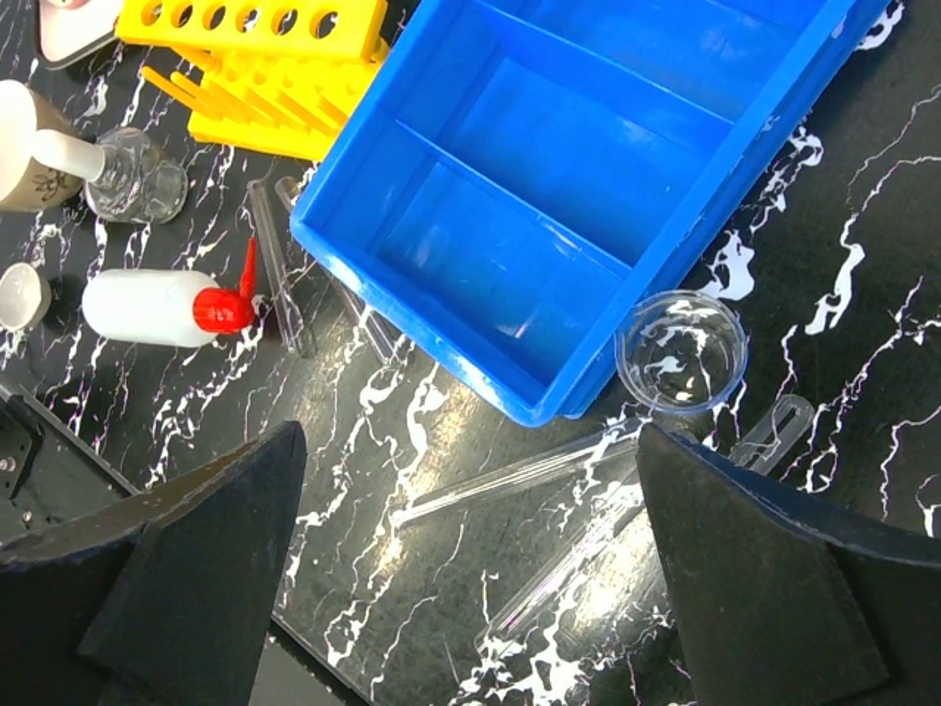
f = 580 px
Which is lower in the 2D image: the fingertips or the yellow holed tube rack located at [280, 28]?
the fingertips
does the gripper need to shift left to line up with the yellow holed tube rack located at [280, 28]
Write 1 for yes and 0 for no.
1
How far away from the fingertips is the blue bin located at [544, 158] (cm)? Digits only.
26.8
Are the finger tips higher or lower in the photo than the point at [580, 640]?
higher
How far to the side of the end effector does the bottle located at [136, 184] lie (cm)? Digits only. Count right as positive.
-26.9
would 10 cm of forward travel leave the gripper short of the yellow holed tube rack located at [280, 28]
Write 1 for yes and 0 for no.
1
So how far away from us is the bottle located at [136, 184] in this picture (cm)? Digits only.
45.6
